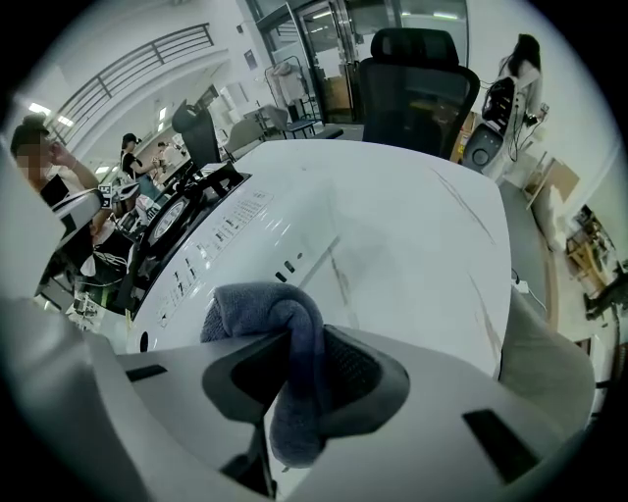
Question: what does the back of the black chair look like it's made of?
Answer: mesh, with a dark plastic frame

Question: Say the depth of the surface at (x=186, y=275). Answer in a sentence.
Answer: It's roughly 0.10 m from the lens.

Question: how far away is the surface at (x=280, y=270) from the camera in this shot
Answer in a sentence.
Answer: I'd estimate 0.12 m.

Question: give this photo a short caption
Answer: robot gripper at work in a busy lab

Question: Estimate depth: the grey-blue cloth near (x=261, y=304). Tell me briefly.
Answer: Somewhere near 0.09 m.

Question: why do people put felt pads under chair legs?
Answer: to avoid scratching the floor

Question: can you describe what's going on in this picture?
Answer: it's a fisheye view of a busy indoor workspace, with a gripper in the foreground holding a folded cloth over a glossy white table. there's an empty black office chair on the far side and several people around the room, some of them near equipment on the left. a railing runs along an upper level, and there are glass doors at the back.

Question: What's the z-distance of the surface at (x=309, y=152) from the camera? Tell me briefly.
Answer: Approximately 0.33 m.

